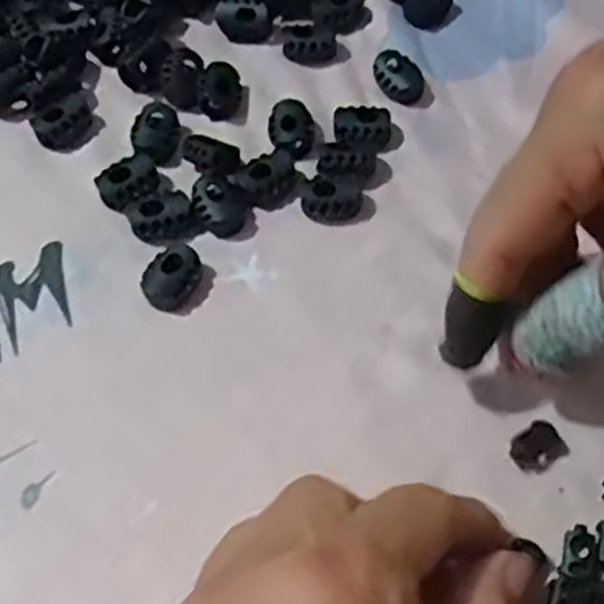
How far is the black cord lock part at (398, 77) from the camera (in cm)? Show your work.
Endpoints: (376, 56), (420, 99)
True size ≈ 2.4 cm
Apparent size = √((420 − 376)² + (99 − 56)²) = 62 px
Focal length ≈ 820 px
Distance from the camera = focal length × true size / apparent size = 820 × 2.4 / 62 = 31.7 cm
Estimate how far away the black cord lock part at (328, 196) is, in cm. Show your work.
Endpoints: (300, 200), (363, 200)
True size ≈ 2.2 cm
Apparent size = 363 − 300 = 63 px
Distance from the camera = focal length × true size / apparent size = 820 × 2.2 / 63 = 28.6 cm
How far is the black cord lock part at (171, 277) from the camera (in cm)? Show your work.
Endpoints: (191, 247), (153, 307)
True size ≈ 2.4 cm
Apparent size = √((191 − 153)² + (307 − 247)²) = 71 px
Distance from the camera = focal length × true size / apparent size = 820 × 2.4 / 71 = 27.7 cm
